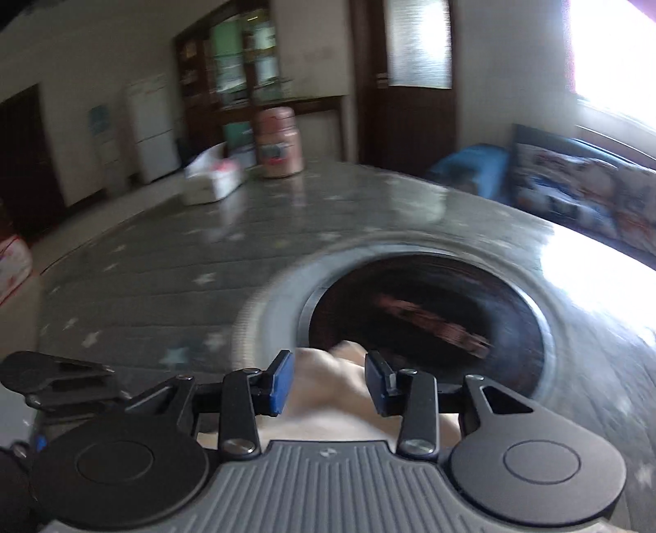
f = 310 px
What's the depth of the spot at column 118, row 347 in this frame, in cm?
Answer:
24.9 centimetres
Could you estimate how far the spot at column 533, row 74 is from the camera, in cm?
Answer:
112.3 centimetres
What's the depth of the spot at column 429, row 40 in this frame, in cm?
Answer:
162.8 centimetres
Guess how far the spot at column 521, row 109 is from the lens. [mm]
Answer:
1296 millimetres
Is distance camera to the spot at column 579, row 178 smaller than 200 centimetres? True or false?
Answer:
True
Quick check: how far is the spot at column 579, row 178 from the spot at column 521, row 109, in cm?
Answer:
55.1 centimetres
